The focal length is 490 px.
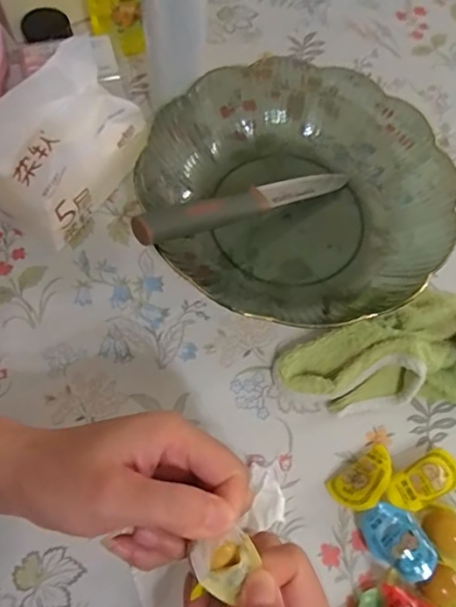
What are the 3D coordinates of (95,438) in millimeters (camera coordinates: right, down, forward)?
(-62, 64, 231)

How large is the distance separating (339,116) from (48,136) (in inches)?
10.03

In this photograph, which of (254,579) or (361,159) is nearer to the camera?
(254,579)

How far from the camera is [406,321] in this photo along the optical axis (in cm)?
36.1

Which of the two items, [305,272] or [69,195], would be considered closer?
[69,195]

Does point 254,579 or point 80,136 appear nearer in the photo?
point 254,579

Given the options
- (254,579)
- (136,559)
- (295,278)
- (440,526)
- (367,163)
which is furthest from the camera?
(367,163)

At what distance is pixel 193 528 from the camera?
0.212m

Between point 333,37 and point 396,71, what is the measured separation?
7.6 cm

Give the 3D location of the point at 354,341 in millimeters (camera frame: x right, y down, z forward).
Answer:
(92, 28, 358)

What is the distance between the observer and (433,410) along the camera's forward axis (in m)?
0.366

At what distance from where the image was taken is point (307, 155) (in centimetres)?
45.7

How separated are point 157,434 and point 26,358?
0.565ft

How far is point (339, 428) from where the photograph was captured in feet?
1.163

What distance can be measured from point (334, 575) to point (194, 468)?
0.153m

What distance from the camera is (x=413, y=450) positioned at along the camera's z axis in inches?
13.86

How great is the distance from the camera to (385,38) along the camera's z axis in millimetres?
530

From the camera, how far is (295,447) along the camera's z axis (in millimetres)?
347

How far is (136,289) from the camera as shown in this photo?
39.1 cm

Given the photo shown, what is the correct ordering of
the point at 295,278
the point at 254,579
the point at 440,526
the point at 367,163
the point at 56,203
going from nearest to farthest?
the point at 254,579, the point at 440,526, the point at 56,203, the point at 295,278, the point at 367,163

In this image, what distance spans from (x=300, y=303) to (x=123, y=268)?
0.144 meters

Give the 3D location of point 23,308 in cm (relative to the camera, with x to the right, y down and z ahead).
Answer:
(-15.8, 0.4, 37.7)

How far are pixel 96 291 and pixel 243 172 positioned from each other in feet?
0.560
